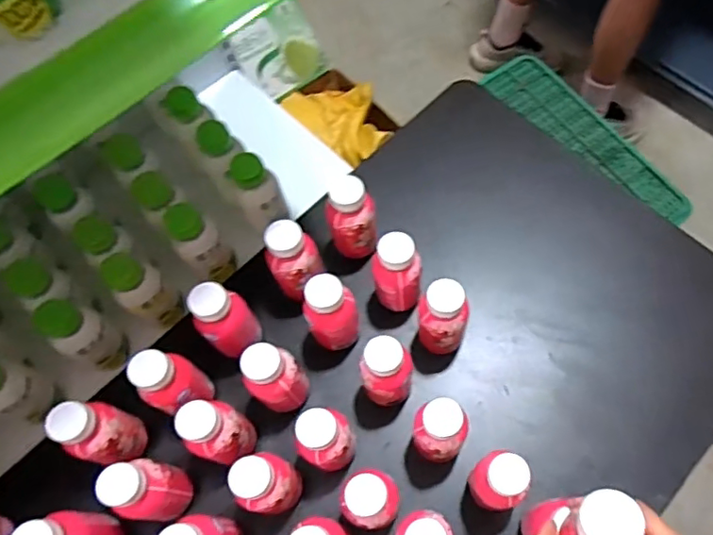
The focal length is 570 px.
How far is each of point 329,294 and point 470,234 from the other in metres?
0.249

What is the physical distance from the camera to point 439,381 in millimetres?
689

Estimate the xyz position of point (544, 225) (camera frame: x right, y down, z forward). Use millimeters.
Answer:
(260, -57, 764)

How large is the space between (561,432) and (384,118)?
1000 mm

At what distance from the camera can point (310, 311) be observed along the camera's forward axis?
0.641m

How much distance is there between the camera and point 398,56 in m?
2.204

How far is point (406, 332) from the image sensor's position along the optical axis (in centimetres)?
71.8

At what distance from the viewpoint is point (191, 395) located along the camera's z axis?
2.081 ft

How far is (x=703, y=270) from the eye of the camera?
72.3cm

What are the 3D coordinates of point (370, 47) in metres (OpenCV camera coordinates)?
(0.065, -0.793, 2.198)

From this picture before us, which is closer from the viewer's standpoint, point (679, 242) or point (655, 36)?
point (679, 242)

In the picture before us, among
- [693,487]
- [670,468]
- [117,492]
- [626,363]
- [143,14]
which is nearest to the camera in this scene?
[143,14]

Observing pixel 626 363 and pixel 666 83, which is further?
pixel 666 83

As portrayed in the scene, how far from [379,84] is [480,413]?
1.769 metres

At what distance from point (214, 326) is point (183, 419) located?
113 millimetres

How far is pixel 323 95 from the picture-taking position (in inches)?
58.42

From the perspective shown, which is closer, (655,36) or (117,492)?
(117,492)

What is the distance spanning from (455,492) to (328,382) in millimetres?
237

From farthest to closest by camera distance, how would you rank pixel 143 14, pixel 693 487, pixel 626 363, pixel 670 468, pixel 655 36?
pixel 655 36
pixel 693 487
pixel 626 363
pixel 670 468
pixel 143 14

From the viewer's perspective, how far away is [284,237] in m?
0.661

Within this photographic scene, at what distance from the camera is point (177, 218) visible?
0.722m

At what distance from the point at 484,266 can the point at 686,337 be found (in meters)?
0.283

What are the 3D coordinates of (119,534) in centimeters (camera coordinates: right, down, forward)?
(-25.4, 29.1, 62.1)
